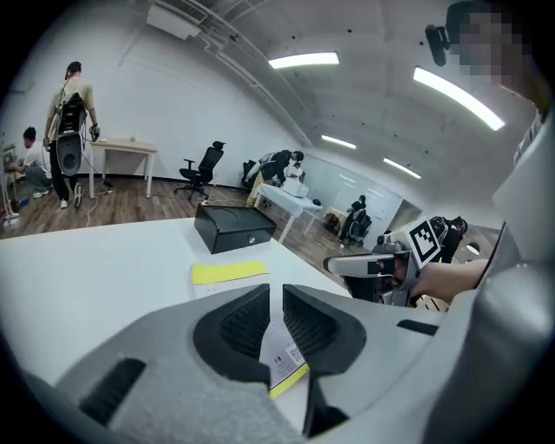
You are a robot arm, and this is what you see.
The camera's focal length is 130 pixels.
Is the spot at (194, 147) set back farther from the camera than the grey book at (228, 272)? yes
